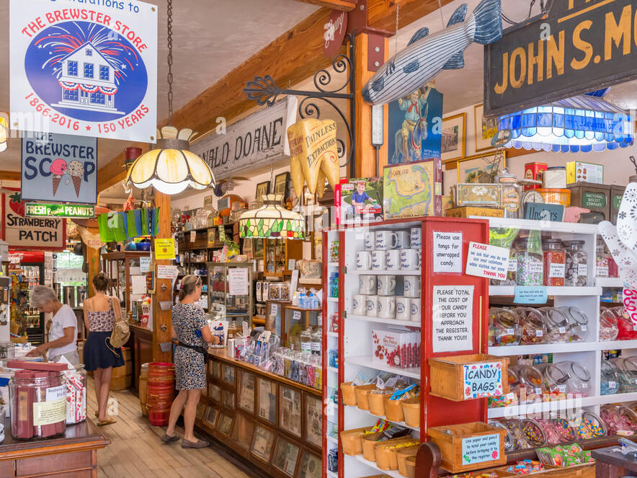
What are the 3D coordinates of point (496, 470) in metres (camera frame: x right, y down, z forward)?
(0.86, 1.11, 3.03)

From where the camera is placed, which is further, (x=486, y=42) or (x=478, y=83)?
(x=478, y=83)

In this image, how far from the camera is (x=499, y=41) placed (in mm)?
2998

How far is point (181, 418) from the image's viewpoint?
7712mm

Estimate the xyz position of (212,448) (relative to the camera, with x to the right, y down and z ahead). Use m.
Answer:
(-1.09, 2.16, 6.57)

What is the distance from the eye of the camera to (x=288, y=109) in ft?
14.4

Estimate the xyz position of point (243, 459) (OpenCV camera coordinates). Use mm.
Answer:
(-698, 2070, 5946)

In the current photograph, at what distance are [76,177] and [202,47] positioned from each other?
2431mm

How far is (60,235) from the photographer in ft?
35.3

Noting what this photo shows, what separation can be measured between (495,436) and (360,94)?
2.24 meters

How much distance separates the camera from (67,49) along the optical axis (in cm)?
329

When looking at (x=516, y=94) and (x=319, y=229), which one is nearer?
(x=516, y=94)

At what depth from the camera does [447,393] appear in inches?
116

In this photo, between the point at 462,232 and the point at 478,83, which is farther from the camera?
the point at 478,83

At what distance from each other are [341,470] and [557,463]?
1.24 meters

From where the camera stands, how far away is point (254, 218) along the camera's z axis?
6.23m

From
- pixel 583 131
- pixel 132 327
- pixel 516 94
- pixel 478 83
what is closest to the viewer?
pixel 516 94

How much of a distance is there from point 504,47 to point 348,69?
4.69ft

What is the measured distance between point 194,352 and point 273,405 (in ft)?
4.51

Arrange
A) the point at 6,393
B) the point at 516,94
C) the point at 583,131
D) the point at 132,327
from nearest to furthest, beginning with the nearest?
1. the point at 516,94
2. the point at 583,131
3. the point at 6,393
4. the point at 132,327

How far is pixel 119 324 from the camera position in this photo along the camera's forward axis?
7.81 metres

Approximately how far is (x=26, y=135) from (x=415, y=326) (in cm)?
511

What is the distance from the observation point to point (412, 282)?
11.1 ft
